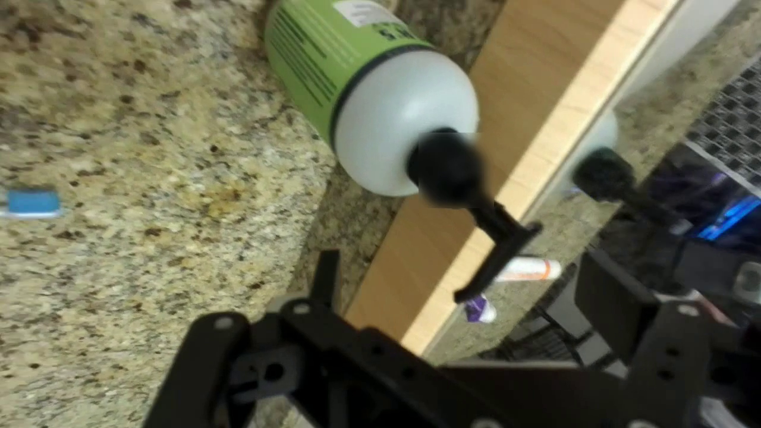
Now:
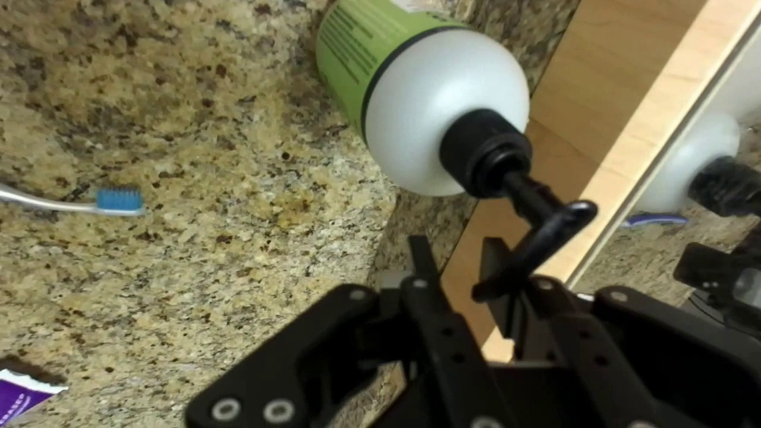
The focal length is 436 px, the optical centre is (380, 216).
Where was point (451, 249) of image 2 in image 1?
[380, 237]
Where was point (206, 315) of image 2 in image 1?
[137, 305]
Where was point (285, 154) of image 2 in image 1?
[213, 147]
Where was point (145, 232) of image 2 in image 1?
[65, 230]
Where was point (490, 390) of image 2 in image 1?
on the gripper
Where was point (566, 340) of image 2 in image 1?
on the gripper
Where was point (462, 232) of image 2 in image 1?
[391, 223]
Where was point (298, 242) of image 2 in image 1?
[230, 229]
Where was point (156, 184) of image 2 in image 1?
[74, 183]
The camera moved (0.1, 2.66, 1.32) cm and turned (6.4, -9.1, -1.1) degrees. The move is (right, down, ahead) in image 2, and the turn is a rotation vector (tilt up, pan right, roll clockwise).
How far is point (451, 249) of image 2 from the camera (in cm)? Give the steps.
Match in image 1: (380, 237)
Lens distortion: small
Without the rotation = (380, 237) rotated by (-6.4, 9.1, 1.1) degrees = (449, 288)
Shift in y = 288 - 249 = 39 px
Pixels from centre = 288 - 216 = 72 px
Depth = (focal length * move down - pixels from centre * move ahead) / shift = (436 * 2.66 - 72 * 1.32) / 39 = (1159.76 - 95.04) / 39 = 1064.72 / 39 = 27.3 cm
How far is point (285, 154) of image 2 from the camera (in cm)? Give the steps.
Match in image 1: (213, 147)
Lens distortion: small
Without the rotation = (213, 147) rotated by (-6.4, 9.1, 1.1) degrees = (291, 196)
Shift in y = 196 - 154 = 42 px
Pixels from centre = 196 - 216 = -20 px
Depth = (focal length * move down - pixels from centre * move ahead) / shift = (436 * 2.66 - (-20) * 1.32) / 42 = (1159.76 - (-26.4)) / 42 = 1186.16 / 42 = 28.2 cm
